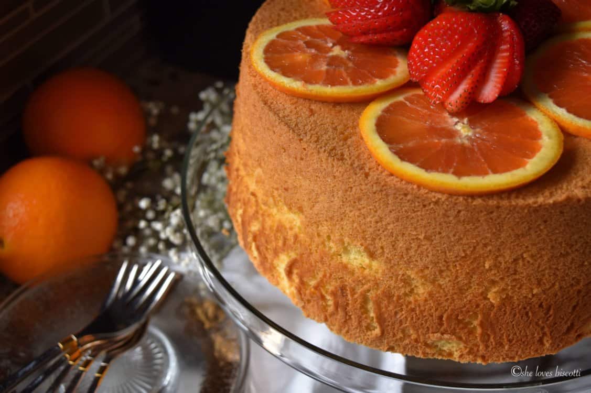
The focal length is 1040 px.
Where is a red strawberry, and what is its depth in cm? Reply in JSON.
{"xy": [466, 58], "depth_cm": 40.3}
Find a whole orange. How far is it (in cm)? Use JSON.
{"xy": [84, 117], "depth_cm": 57.9}
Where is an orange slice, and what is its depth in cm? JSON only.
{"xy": [460, 143], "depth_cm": 40.0}
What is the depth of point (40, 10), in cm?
57.9
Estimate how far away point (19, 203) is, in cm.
51.7
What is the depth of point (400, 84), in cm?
42.3
